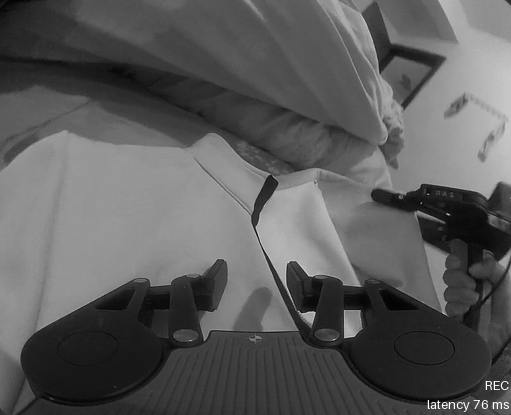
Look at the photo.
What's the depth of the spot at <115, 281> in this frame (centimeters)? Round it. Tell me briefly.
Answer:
Approximately 10 cm.
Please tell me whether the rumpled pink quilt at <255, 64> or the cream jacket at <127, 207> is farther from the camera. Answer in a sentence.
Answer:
It's the rumpled pink quilt.
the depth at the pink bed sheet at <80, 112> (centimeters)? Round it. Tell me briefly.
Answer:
Depth: 18 cm.
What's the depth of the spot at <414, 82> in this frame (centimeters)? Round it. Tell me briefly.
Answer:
About 164 cm.
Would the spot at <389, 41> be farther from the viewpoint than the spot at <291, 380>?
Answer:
yes
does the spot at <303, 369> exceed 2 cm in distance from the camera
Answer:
yes
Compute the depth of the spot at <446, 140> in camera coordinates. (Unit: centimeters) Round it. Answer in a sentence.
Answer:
That's 122 cm.
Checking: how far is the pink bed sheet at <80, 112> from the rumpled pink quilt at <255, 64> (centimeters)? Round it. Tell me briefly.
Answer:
Around 20 cm.
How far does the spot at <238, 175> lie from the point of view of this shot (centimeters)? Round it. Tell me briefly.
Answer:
Roughly 23 cm from the viewpoint.
